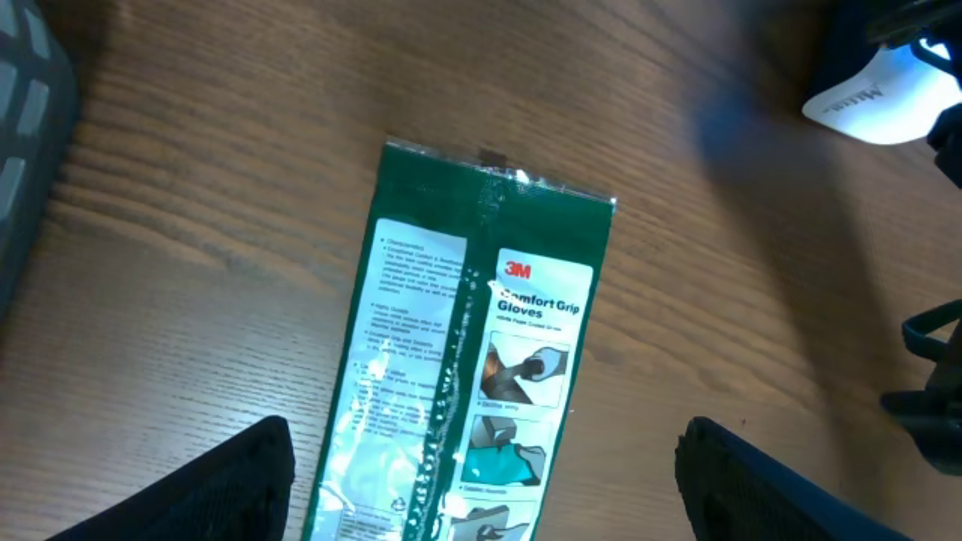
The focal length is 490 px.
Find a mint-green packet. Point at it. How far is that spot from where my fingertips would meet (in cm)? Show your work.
Where the fingertips would meet: pixel (479, 443), depth ≈ 9.5 cm
Mint-green packet: pixel (486, 239), depth ≈ 27.6 cm
Forward = object depth - fingertip depth = 27.6 - 9.5 = 18.1 cm
Right of the fingertips ≈ 0.2 cm
Down from the fingertips ≈ -5.1 cm
Straight-line distance = sqrt(forward^2 + right^2 + down^2) = sqrt(18.1^2 + 0.2^2 + (-5.1)^2) = 18.8 cm
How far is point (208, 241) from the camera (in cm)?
25.3
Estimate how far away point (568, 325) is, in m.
0.29
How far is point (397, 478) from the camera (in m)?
0.27
